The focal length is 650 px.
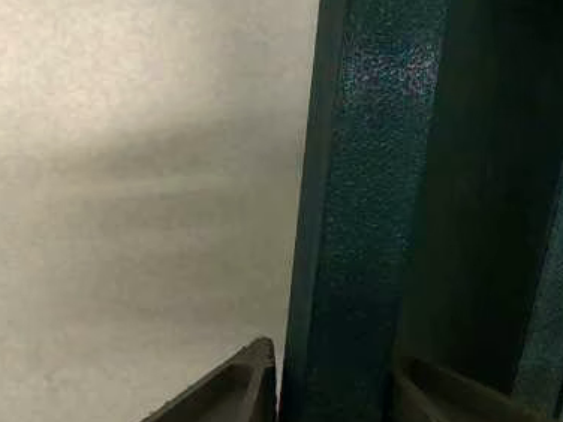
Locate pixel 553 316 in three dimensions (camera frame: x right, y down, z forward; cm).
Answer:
(4.4, 1.7, 10.5)

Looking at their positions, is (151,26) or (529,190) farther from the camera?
(151,26)

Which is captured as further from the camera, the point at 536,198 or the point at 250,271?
the point at 250,271

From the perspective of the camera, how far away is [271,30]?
0.16 m

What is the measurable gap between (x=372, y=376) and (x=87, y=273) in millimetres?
104

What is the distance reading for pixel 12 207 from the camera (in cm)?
16.9

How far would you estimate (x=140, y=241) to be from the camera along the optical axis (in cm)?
17.7

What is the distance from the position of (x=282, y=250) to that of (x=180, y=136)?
1.67 inches

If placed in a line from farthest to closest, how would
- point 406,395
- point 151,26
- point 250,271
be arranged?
point 250,271
point 151,26
point 406,395

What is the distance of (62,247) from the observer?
0.17 metres

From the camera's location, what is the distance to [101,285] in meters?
0.18

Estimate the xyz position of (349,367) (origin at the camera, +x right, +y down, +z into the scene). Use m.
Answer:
(0.010, 0.024, 0.099)

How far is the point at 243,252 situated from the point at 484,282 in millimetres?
81

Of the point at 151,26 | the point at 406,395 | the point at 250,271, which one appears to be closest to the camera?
the point at 406,395

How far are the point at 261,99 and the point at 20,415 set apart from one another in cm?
11.9

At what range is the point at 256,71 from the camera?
16.5 centimetres

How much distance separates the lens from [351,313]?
9.7cm

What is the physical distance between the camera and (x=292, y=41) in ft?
0.54

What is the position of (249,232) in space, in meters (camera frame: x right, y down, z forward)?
(-0.009, 0.006, 0.180)

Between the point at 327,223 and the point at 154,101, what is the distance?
3.39 inches

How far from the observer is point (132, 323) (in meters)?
0.18

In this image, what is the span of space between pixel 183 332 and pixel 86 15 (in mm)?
90
